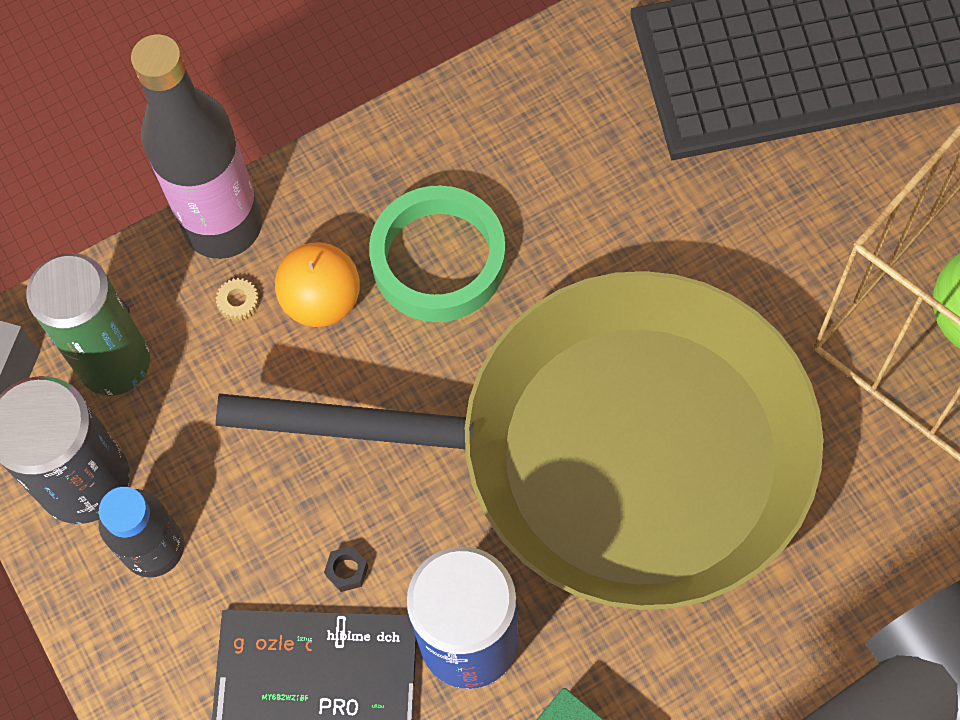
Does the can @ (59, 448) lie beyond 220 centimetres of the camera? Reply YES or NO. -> NO
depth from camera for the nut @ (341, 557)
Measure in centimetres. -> approx. 114.0 centimetres
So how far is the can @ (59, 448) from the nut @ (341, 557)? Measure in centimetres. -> approx. 20.6 centimetres
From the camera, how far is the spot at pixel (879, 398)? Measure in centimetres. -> approx. 117.2 centimetres
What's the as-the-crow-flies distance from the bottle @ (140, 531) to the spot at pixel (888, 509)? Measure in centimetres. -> approx. 50.2 centimetres
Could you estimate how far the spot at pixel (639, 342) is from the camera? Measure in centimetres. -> approx. 119.5 centimetres
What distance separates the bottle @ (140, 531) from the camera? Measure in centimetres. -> approx. 108.0 centimetres
